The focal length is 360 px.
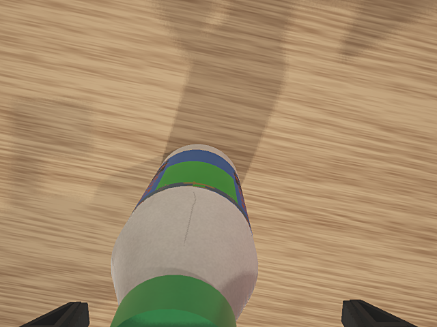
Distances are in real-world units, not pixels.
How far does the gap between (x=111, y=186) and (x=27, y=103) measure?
0.210 feet

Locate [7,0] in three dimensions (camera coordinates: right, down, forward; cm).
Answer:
(-10.8, -8.4, 18.6)

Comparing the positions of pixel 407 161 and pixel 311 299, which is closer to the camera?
pixel 407 161

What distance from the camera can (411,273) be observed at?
0.735ft

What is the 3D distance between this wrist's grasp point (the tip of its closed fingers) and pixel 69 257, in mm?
149

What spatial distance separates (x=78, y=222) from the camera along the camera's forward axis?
0.703ft

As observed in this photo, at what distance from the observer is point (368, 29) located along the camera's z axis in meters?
0.191

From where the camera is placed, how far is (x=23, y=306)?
227 millimetres

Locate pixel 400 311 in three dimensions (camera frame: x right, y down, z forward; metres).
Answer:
(0.115, 0.094, 0.230)

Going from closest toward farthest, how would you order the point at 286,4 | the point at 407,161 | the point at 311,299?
the point at 286,4 → the point at 407,161 → the point at 311,299

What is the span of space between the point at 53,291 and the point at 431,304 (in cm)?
23.7

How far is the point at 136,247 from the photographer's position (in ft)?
0.331

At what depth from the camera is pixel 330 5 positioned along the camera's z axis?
18.8cm

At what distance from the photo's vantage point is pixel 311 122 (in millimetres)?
202

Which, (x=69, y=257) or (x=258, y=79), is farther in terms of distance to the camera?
(x=69, y=257)

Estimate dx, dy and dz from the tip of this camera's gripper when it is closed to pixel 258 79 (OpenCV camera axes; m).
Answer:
(0.022, -0.086, 0.095)

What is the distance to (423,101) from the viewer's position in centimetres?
20.0

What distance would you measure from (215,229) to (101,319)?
166 millimetres

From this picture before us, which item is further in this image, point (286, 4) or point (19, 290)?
point (19, 290)

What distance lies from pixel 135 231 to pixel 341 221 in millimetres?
147

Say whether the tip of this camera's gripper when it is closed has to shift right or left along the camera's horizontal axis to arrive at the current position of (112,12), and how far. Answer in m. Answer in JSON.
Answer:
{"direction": "left", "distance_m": 0.054}

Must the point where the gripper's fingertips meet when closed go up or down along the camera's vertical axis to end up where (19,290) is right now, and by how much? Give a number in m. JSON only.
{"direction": "down", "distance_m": 0.037}

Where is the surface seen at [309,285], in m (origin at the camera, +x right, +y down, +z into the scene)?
(0.056, 0.076, 0.225)

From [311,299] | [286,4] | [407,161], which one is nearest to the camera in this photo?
[286,4]

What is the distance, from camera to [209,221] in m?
0.106

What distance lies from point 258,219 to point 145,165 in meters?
0.073

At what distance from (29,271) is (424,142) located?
0.245 meters
